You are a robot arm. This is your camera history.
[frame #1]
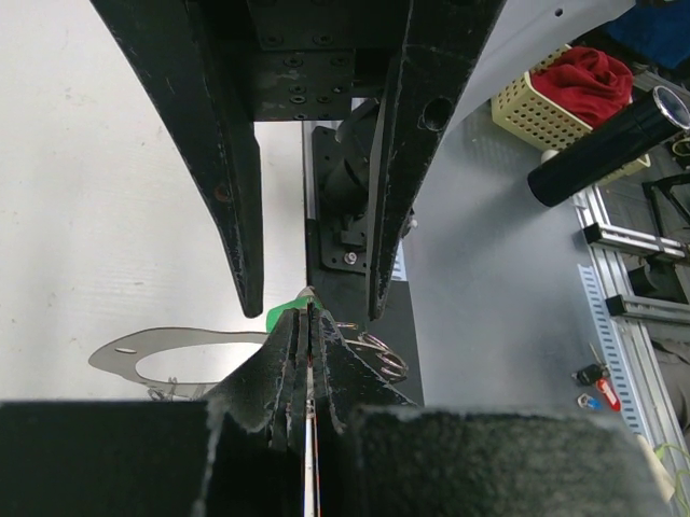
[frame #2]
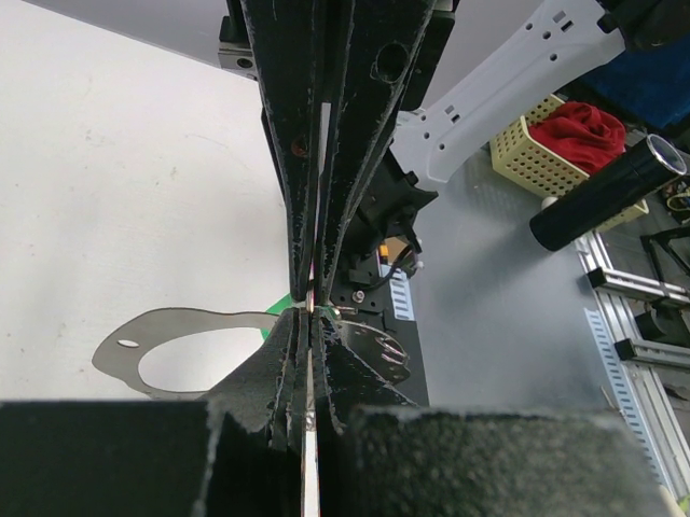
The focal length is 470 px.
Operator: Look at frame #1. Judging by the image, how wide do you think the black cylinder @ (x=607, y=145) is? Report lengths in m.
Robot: 0.066 m
